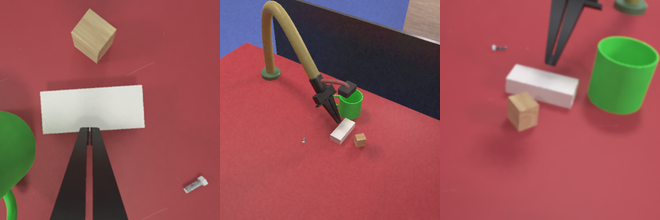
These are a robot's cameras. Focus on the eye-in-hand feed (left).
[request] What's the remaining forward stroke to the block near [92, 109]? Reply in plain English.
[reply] Counting only the direction the gripper points, the block near [92, 109] is ahead of the jaw tips by 0.024 m.
